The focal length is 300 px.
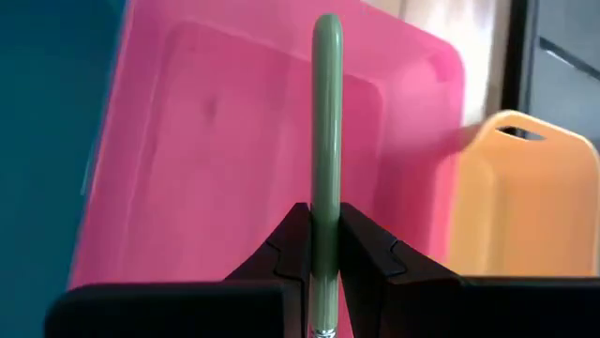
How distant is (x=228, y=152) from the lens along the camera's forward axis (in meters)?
0.191

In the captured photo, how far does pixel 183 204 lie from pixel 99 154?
0.051 metres

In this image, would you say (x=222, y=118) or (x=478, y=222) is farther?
(x=478, y=222)

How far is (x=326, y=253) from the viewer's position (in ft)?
0.288

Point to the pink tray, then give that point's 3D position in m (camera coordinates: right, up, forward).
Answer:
[187, 141], at (-0.066, 0.015, 0.182)

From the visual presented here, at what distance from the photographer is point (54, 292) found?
15.3 cm

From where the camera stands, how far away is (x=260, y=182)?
199 mm

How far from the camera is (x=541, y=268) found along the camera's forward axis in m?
0.253

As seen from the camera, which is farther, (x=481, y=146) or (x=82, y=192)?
(x=481, y=146)

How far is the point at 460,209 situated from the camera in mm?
269

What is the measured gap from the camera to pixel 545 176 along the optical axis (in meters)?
0.258

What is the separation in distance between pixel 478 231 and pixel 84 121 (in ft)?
1.032

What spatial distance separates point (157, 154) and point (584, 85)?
1.487ft

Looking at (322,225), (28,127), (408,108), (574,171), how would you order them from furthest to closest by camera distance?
(574,171)
(408,108)
(28,127)
(322,225)

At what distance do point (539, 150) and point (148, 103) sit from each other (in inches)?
11.48

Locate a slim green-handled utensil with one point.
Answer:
(326, 112)

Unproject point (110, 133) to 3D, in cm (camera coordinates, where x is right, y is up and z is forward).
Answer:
(-10.1, 1.7, 16.2)

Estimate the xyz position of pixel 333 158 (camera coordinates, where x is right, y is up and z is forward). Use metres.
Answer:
(0.010, 0.002, 0.088)

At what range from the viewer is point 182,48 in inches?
7.11
